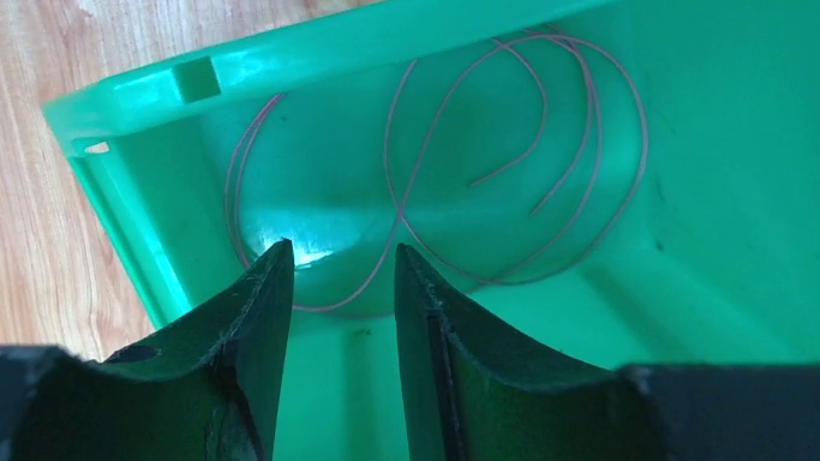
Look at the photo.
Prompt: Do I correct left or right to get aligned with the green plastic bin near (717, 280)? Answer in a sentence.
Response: The green plastic bin is positioned to the gripper's right.

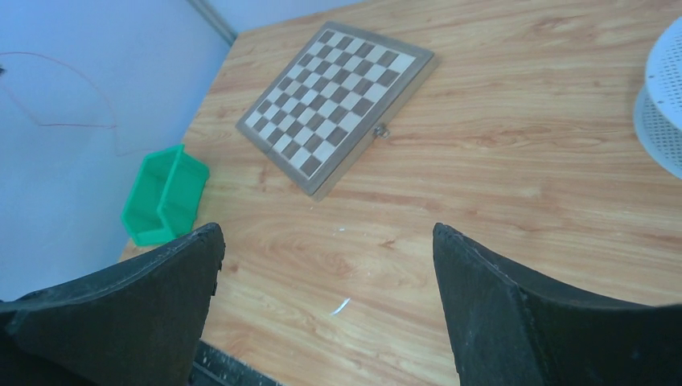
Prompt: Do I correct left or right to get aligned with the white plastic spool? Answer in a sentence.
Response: The white plastic spool is positioned to the gripper's right.

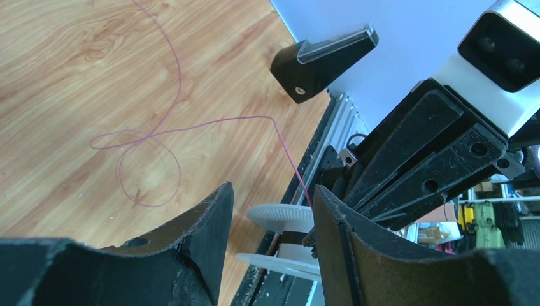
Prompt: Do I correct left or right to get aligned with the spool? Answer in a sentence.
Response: The spool is positioned to the gripper's right.

